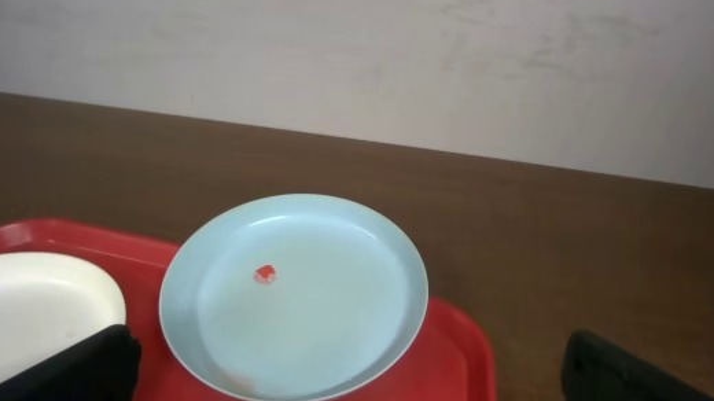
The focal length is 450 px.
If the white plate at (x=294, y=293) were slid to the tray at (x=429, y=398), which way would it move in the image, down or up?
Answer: down
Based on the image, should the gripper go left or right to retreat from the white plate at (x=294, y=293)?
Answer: right
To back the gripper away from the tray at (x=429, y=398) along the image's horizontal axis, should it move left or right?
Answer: left
